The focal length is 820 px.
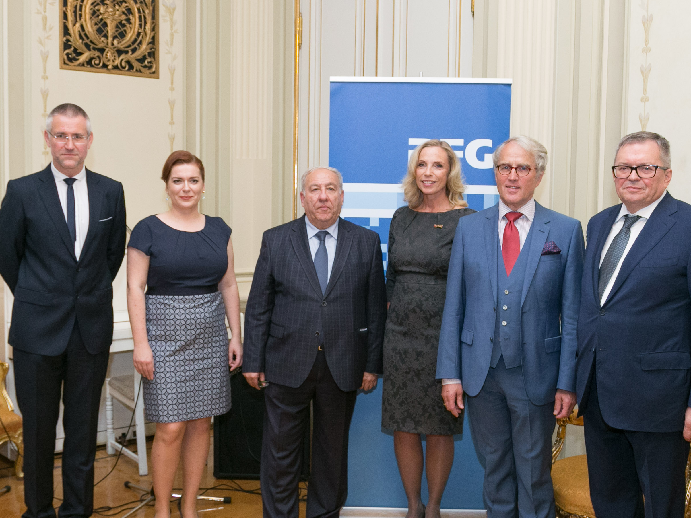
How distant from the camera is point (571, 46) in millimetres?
4289

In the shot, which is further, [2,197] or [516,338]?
[2,197]

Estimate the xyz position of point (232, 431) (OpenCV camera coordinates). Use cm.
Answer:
(-60, 92, 433)

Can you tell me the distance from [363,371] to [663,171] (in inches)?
54.9

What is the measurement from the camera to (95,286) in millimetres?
3290

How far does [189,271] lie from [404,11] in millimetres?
2640

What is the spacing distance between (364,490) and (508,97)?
6.39ft

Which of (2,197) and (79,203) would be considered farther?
(2,197)

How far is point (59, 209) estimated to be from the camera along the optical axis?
10.6 feet

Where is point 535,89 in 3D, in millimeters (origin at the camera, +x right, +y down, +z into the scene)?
(988, -879, 4394)

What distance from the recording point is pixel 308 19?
583 centimetres

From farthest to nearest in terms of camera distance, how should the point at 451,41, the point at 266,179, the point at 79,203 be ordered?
the point at 266,179 → the point at 451,41 → the point at 79,203

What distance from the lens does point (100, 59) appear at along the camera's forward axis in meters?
5.36

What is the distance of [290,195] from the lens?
5.92m

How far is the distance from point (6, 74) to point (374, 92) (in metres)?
2.50

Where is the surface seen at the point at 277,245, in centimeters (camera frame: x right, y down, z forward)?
(-28, -5, 333)

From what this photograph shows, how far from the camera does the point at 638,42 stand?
4075 millimetres

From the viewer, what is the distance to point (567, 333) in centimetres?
295

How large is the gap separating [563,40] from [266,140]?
7.82 ft

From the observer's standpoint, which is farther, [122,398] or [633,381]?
[122,398]

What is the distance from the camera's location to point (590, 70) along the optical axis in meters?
4.22

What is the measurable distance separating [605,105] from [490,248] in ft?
4.95

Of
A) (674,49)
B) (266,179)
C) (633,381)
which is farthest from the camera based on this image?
(266,179)
